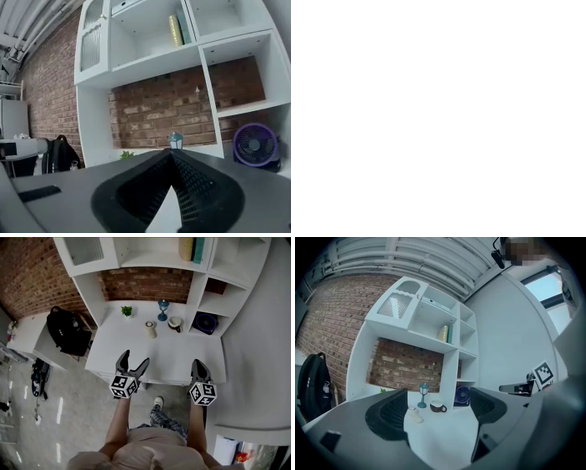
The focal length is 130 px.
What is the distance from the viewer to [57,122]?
1.52m

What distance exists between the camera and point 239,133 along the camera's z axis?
1.225ft

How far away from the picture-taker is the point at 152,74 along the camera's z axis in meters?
0.70

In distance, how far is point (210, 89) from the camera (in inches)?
14.59

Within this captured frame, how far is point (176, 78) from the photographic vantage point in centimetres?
74.7

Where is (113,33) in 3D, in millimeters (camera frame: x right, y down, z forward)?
(-196, -441, 598)

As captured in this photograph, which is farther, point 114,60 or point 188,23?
point 114,60

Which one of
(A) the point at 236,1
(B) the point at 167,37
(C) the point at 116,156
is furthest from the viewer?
(C) the point at 116,156

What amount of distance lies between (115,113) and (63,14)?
1.88 m

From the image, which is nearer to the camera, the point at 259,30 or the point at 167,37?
the point at 259,30

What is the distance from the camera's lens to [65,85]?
54.84 inches

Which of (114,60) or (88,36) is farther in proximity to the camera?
(88,36)

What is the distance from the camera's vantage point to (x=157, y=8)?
1.706ft

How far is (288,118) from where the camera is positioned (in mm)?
276

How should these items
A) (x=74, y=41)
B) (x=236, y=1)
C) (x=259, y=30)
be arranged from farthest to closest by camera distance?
(x=74, y=41), (x=236, y=1), (x=259, y=30)

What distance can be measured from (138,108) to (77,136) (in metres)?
0.81

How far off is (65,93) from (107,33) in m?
1.11

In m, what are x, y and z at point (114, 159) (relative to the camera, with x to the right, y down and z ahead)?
(-0.224, 0.313, 0.928)

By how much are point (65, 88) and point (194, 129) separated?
4.785 ft

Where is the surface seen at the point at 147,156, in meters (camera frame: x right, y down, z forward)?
(0.001, 0.032, 0.102)

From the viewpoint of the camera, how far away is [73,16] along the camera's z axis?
141.3 cm

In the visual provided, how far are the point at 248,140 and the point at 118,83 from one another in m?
0.76

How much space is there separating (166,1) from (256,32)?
46.3cm
